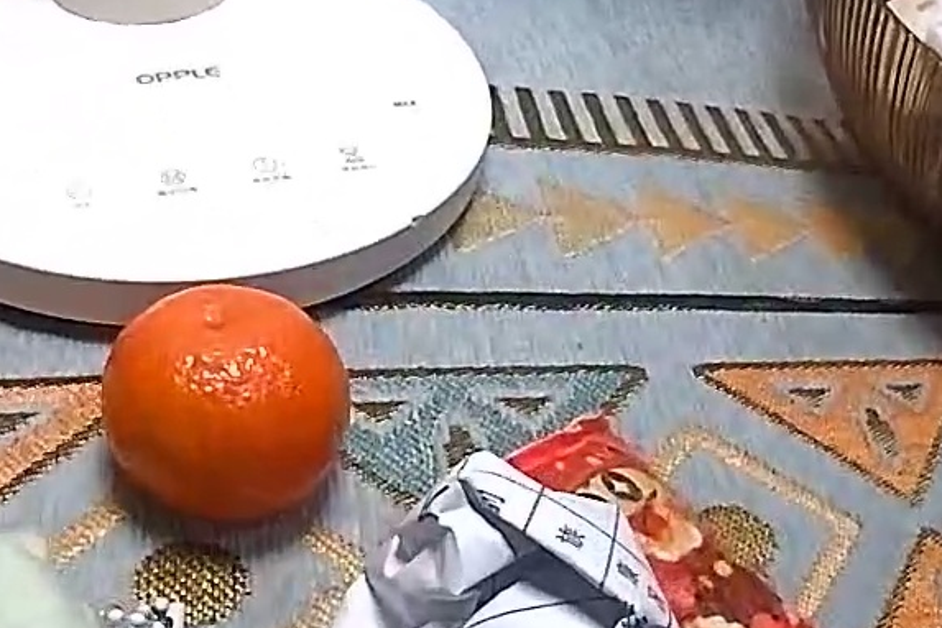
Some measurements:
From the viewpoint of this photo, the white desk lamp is 0.210 m away.
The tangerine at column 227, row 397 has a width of 0.039 m.
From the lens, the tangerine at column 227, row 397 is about 0.149 m away.
